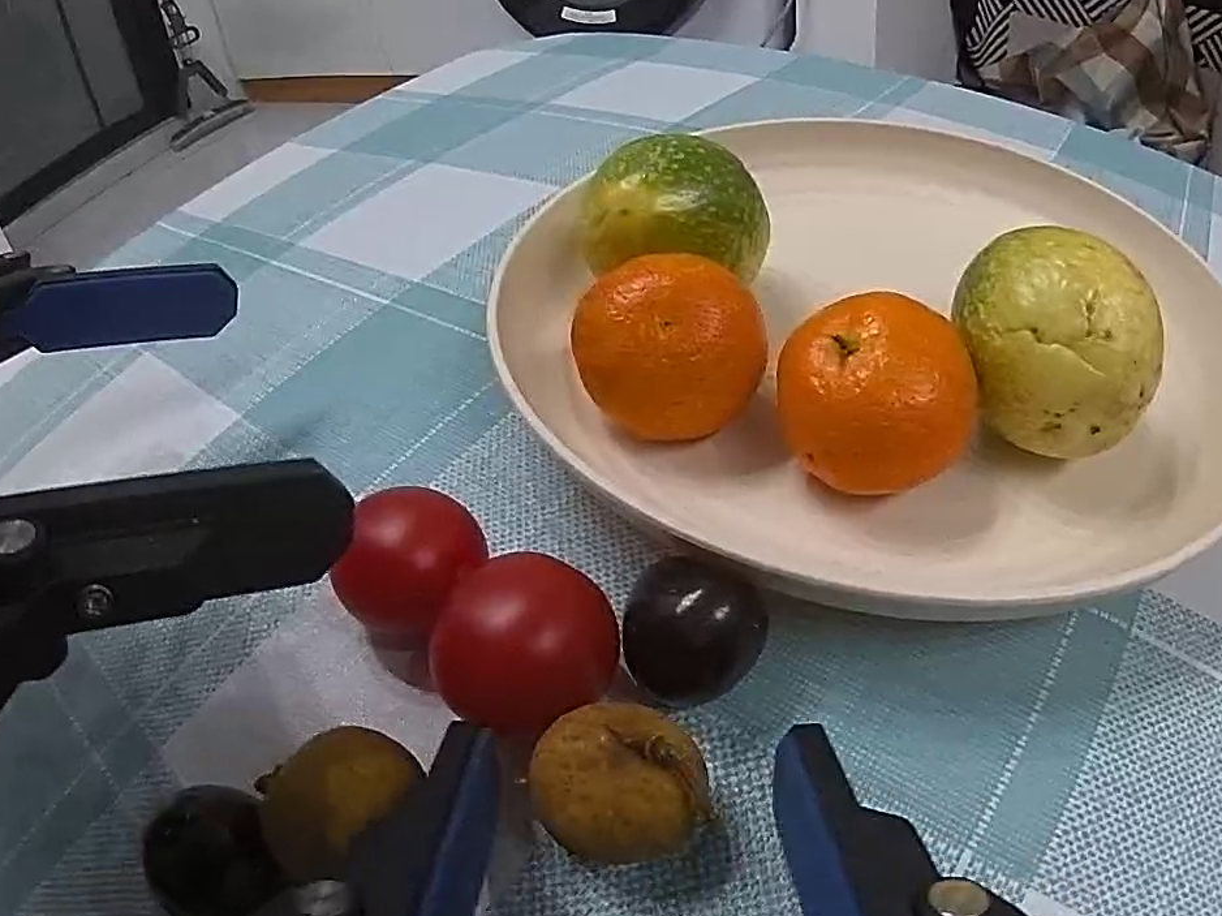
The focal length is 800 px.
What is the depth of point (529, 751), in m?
0.135
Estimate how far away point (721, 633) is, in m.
0.125
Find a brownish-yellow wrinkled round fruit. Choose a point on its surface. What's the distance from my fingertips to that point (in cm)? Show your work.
Where the fingertips would meet: pixel (640, 773), depth ≈ 12.9 cm
Brownish-yellow wrinkled round fruit: pixel (619, 781), depth ≈ 10.9 cm
Ahead = object depth - fingertip depth = 10.9 - 12.9 = -2.0 cm
Right of the fingertips ≈ -0.3 cm
Down from the fingertips ≈ -0.5 cm
Total distance = √(ahead² + right² + down²) = √((-2.0)² + (-0.3)² + (-0.5)²) = 2.1 cm
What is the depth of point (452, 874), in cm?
8.7
